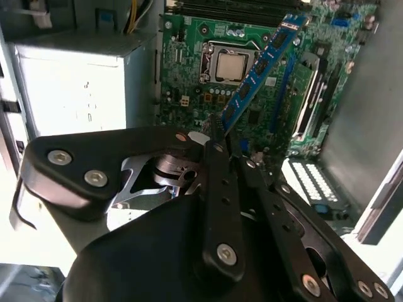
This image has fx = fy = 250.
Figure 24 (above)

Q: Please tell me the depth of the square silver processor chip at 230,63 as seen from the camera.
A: about 312 mm
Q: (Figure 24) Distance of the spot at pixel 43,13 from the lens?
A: about 168 mm
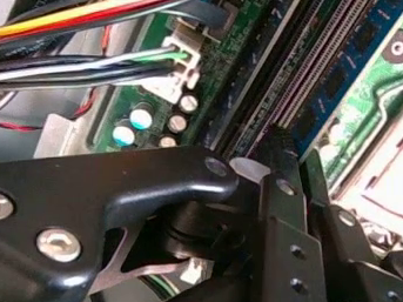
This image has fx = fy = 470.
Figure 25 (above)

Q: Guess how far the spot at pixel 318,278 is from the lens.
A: about 85 mm
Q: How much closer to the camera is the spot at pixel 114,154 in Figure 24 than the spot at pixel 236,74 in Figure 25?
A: 78 mm
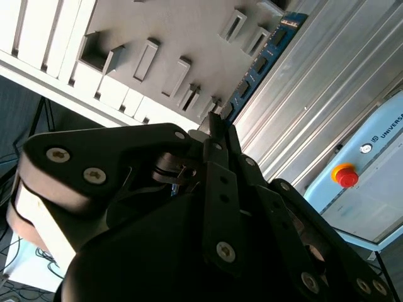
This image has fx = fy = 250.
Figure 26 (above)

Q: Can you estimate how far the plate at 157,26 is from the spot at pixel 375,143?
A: about 344 mm
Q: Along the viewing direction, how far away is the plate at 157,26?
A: about 313 mm
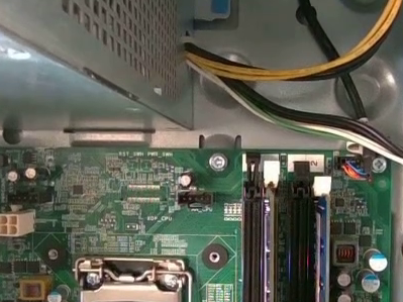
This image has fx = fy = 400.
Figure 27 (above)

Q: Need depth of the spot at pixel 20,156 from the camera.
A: about 195 mm
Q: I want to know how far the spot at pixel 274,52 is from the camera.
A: about 192 mm
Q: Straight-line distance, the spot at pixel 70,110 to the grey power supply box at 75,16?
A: about 62 mm
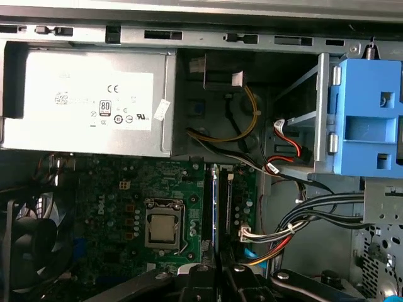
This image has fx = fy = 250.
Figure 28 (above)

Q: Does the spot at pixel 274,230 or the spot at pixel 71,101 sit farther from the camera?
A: the spot at pixel 274,230
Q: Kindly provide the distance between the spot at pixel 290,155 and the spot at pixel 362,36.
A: about 176 mm
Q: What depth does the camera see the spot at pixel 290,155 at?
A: about 328 mm
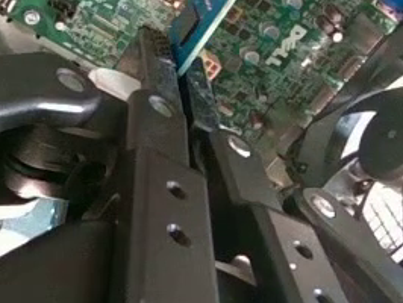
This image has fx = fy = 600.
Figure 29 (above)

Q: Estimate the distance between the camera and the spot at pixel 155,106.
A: about 124 mm
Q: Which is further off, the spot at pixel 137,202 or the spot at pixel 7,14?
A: the spot at pixel 7,14
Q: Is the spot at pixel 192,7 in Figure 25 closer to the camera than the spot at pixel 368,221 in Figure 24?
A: yes
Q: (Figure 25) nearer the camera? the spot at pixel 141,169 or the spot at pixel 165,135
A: the spot at pixel 141,169
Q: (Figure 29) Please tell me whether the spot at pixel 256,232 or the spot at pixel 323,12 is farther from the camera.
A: the spot at pixel 323,12
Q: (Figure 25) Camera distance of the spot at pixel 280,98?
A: about 168 mm
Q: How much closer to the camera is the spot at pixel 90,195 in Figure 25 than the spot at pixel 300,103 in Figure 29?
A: 261 mm
